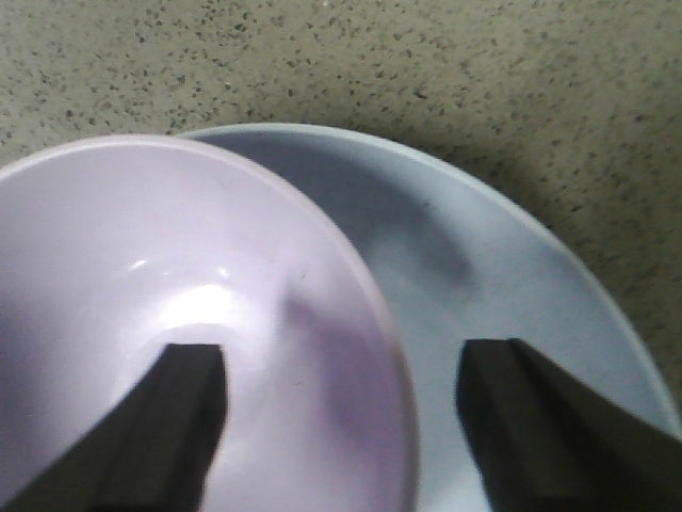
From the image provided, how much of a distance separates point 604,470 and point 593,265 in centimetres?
11.1

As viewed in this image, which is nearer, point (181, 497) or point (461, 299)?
point (181, 497)

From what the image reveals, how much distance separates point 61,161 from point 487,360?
106 millimetres

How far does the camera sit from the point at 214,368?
10.2 centimetres

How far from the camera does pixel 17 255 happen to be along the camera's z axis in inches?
5.31

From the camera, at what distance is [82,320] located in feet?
0.497

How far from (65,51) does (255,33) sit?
0.250 ft

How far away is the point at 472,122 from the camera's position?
0.184 m

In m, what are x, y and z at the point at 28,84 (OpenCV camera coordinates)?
(-0.122, -0.060, 0.209)

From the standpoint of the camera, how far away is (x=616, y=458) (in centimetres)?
7.1

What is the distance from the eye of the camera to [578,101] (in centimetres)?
18.0

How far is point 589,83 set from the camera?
18.1 centimetres

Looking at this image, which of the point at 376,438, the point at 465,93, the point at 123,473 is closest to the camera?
the point at 123,473

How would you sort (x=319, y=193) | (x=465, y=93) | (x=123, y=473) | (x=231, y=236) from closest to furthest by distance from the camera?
(x=123, y=473), (x=231, y=236), (x=319, y=193), (x=465, y=93)

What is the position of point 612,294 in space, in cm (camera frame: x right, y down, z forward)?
(8.5, 1.8, 16.7)

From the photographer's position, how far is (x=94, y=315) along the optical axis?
153 mm

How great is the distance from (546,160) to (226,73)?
120 mm

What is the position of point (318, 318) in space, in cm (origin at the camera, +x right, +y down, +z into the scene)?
(-0.6, 2.2, 14.2)

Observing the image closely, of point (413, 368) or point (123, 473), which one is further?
point (413, 368)

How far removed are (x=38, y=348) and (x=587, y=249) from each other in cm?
16.6

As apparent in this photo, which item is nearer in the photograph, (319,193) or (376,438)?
(376,438)

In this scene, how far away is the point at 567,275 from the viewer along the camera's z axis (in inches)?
5.76
